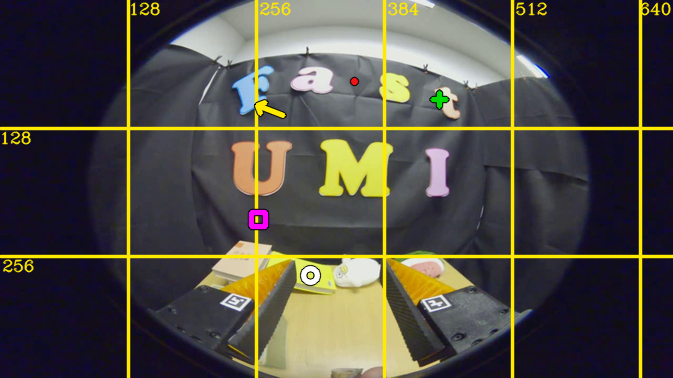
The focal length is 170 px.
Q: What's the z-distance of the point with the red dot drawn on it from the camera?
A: 75.8cm.
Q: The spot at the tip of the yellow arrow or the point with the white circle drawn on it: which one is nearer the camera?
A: The point with the white circle drawn on it.
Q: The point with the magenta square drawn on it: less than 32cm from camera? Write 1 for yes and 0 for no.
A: 0
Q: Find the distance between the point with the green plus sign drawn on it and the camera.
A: 79.2cm.
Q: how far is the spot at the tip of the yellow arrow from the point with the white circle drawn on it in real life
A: 99.9cm.
